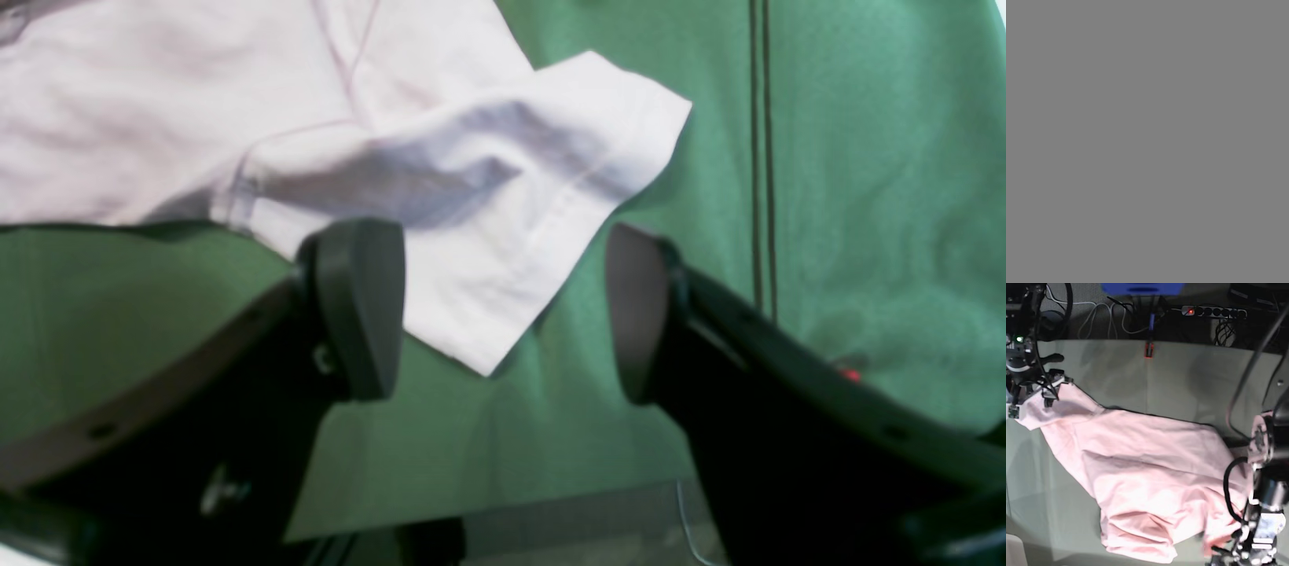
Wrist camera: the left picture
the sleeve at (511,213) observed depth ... 20.5 cm.
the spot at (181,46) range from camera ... 19.8 cm.
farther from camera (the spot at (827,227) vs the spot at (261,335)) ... The spot at (827,227).
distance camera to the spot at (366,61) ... 20.4 cm.
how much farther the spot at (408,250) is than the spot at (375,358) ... 12.4 cm.
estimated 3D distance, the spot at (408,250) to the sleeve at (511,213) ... 5.3 cm.
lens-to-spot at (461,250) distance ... 20.9 cm.
